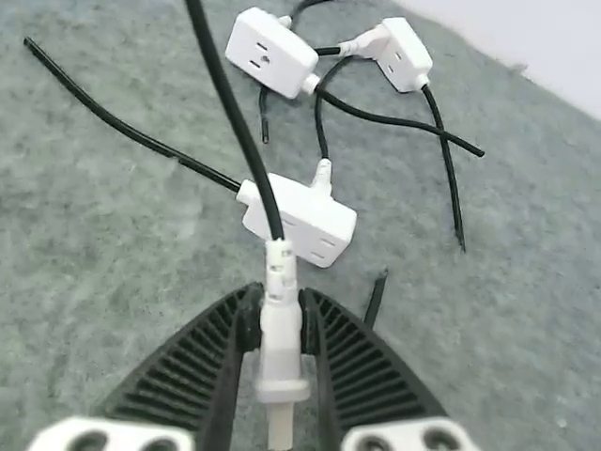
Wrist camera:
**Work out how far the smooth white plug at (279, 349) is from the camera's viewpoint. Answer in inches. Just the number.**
4.6

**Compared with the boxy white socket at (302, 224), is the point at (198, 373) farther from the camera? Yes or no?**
no

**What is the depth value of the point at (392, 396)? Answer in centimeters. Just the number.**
8.5

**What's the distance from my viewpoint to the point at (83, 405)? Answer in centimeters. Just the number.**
15.0

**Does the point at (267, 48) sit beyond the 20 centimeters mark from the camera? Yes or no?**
yes

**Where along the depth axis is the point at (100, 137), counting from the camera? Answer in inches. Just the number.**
8.0

